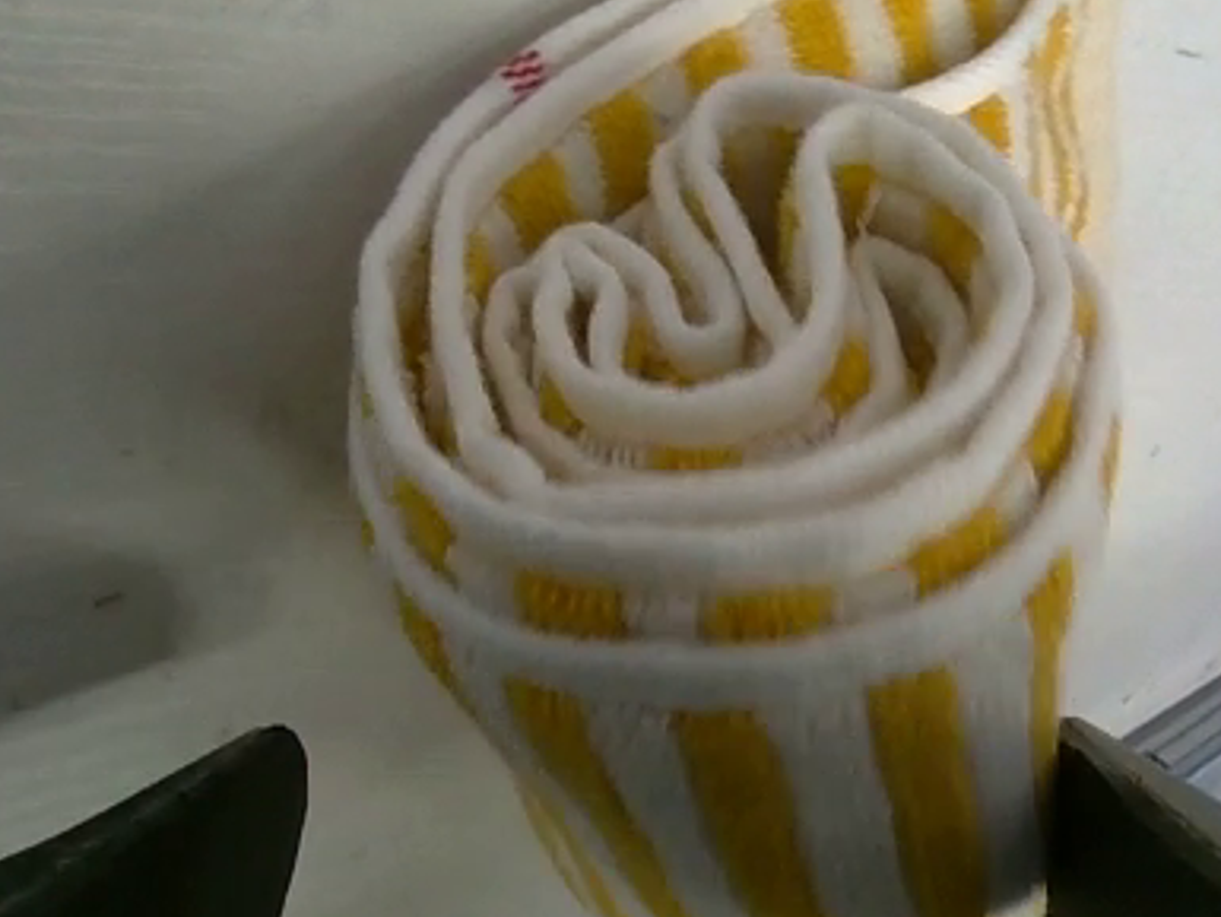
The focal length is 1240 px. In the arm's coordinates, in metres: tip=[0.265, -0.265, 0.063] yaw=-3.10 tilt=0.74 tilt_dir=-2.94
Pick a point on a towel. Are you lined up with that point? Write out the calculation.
Towel: pixel (734, 410)
Going straight down, the gripper lands at: (435, 520)
Gap right in the image ≈ 0.005 m
Gap up in the image ≈ 0.049 m
Image right, in the arm's axes = (cos(yaw), sin(yaw)) = (cos(-3.10), sin(-3.10)) = (-0.999, -0.042)
Image up, in the arm's axes = (-sin(yaw), cos(yaw)) = (0.042, -0.999)
Move = gap right × image right + gap up × image up = 0.005 × (-0.999, -0.042) + 0.049 × (0.042, -0.999) = (-0.003, -0.049) m
Goal = tip + move = (0.265, -0.265) + (-0.003, -0.049) = (0.262, -0.314) m
Length of the move = √((-0.003)² + (-0.049)²) = 0.049 m
Lined up (within 0.02 m)? 0.049 ≥ 0.02, so no
